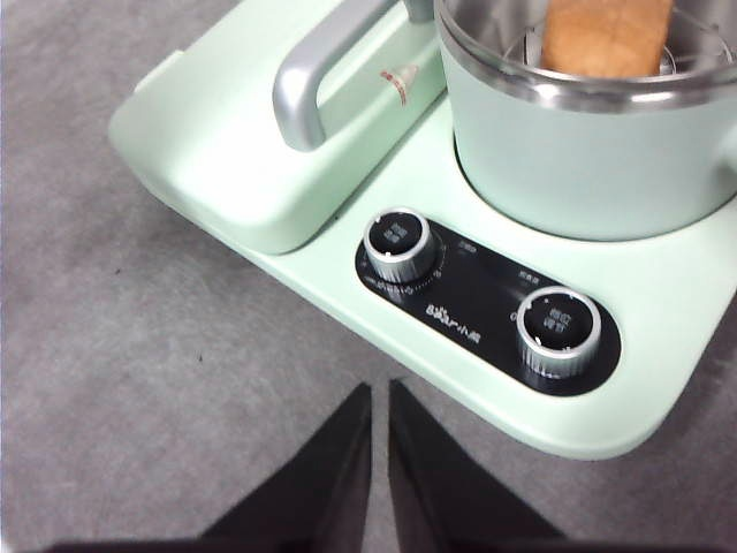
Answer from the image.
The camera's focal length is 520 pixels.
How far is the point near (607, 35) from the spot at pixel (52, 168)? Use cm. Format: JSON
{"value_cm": 46.6}
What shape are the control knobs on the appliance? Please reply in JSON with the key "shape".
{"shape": "cylindrical"}
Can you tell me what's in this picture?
A pale green kitchen appliance with two control knobs, a lidded section with a silver handle and a pot holding something orange-brown sits on a mottled grey surface, with dark gripper fingers at the bottom edge.
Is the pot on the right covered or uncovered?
Uncovered
